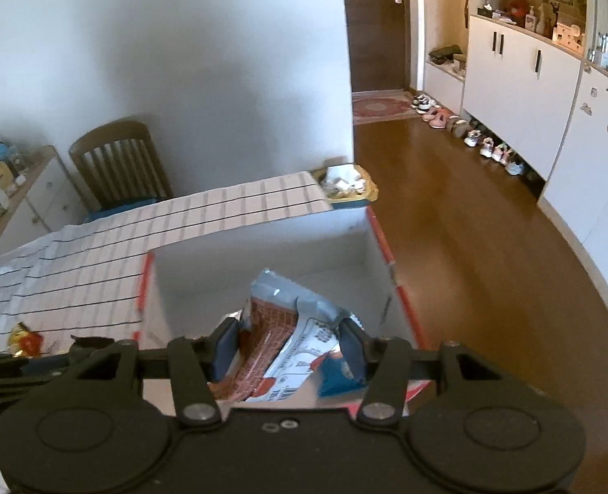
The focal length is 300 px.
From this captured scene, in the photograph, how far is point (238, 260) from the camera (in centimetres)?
38.6

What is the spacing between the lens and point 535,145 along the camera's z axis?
137.0 cm

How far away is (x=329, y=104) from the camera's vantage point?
1132 mm

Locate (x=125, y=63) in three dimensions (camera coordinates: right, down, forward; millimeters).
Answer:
(-640, -675, 815)

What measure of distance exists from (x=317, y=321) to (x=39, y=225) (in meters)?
1.234

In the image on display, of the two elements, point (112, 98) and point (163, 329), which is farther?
point (112, 98)

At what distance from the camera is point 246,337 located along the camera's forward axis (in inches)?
4.84

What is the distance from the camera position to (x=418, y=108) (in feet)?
7.608

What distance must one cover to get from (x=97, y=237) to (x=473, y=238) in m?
1.575

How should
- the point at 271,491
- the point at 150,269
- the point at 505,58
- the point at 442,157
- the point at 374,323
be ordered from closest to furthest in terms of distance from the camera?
1. the point at 271,491
2. the point at 150,269
3. the point at 374,323
4. the point at 505,58
5. the point at 442,157

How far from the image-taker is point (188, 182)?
1271mm

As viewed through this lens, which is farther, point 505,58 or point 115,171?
point 505,58

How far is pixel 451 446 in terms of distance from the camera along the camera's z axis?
0.042 metres

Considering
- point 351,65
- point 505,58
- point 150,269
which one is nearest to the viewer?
point 150,269

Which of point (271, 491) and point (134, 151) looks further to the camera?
point (134, 151)

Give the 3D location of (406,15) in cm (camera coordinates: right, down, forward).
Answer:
(95.9, -210.9, 206.0)

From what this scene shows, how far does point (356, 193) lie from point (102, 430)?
1.254 m

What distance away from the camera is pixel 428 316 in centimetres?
116.1

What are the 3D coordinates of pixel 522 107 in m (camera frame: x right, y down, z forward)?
(1.355, -0.865, 1.371)

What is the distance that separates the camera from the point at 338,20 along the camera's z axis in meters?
0.870

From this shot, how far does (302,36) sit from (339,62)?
0.179 metres

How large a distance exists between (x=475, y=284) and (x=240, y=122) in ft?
4.041

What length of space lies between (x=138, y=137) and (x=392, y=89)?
256.1 cm
